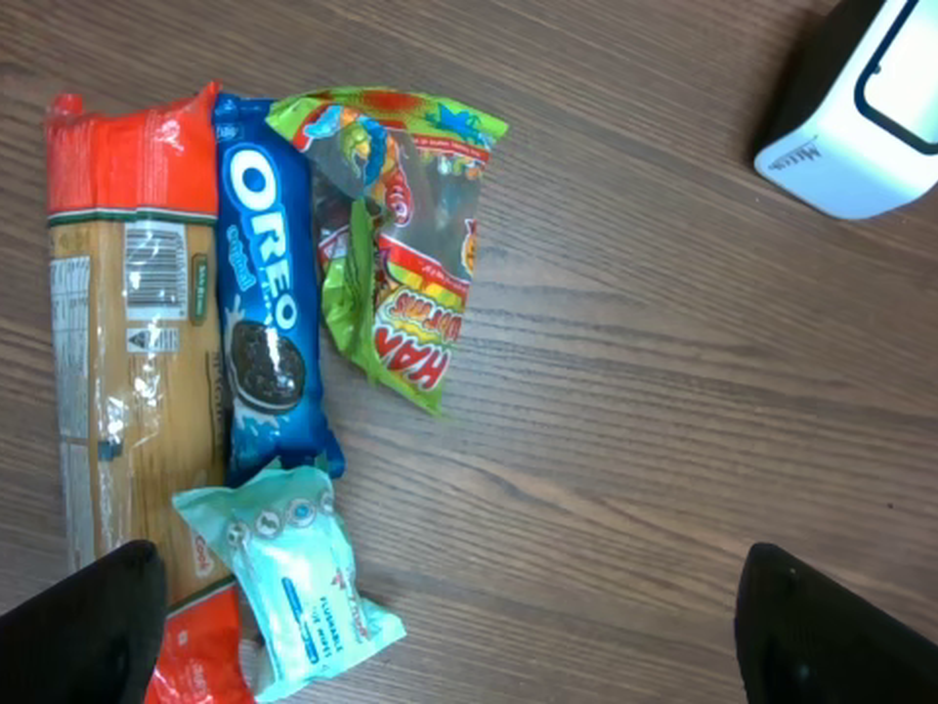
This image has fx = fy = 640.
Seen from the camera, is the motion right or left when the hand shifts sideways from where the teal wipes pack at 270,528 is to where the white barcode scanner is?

right

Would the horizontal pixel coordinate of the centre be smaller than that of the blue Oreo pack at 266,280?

no

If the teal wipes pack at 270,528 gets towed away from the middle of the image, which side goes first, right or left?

left

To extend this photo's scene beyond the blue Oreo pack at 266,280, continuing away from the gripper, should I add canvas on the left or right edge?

left

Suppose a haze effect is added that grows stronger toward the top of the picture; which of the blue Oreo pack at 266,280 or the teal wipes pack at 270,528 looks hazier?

the blue Oreo pack

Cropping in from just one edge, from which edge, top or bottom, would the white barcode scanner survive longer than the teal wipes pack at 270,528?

bottom

